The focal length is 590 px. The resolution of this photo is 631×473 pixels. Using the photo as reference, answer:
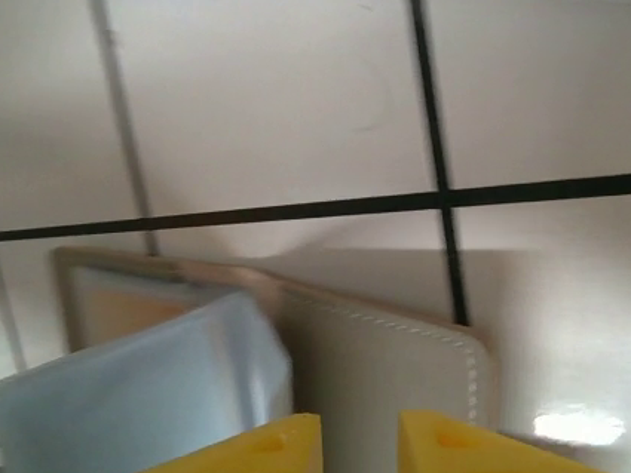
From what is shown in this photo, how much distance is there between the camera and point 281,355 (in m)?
0.164

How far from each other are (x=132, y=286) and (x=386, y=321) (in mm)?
93

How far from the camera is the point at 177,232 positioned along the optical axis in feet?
0.587

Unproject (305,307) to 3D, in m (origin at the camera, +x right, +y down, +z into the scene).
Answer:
(-0.003, 0.019, 0.158)

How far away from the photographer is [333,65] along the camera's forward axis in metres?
0.135

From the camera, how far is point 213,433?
152 mm

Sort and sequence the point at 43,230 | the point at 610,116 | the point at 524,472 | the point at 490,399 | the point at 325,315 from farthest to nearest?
1. the point at 43,230
2. the point at 325,315
3. the point at 490,399
4. the point at 610,116
5. the point at 524,472

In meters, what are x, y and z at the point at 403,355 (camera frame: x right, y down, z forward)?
(0.022, 0.029, 0.144)

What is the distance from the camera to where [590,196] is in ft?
0.364

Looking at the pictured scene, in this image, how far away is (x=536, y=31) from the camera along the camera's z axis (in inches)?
4.29

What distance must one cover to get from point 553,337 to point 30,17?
0.185 m

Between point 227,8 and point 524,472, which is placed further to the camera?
point 227,8

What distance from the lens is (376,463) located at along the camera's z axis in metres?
0.157

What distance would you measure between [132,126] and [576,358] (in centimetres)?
13.8

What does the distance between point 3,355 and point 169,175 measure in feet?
0.468

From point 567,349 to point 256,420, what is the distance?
8.3 cm

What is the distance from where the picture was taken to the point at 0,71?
210mm

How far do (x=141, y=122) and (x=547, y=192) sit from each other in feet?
0.388

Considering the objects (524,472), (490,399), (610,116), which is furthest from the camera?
(490,399)

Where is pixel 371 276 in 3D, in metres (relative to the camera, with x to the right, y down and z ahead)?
(0.014, 0.010, 0.144)

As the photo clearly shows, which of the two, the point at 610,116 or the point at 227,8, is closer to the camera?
the point at 610,116

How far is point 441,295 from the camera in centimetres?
13.4

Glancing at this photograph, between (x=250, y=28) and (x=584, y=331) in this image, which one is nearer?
(x=584, y=331)
